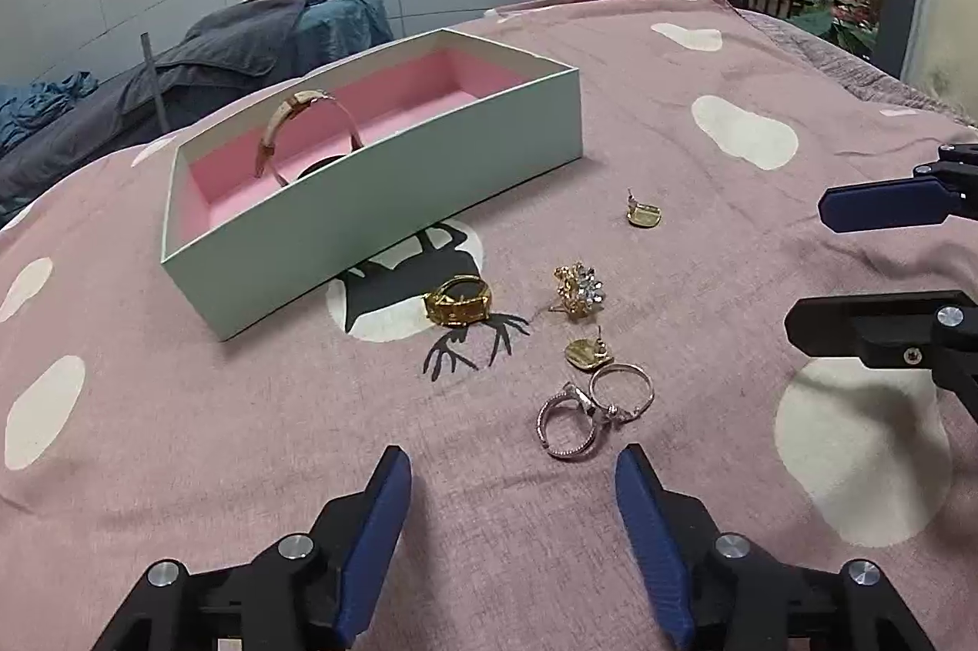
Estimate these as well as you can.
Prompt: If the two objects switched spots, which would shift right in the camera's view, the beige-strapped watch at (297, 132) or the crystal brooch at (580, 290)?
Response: the beige-strapped watch

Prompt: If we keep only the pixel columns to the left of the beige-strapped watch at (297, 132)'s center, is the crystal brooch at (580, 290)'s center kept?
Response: no

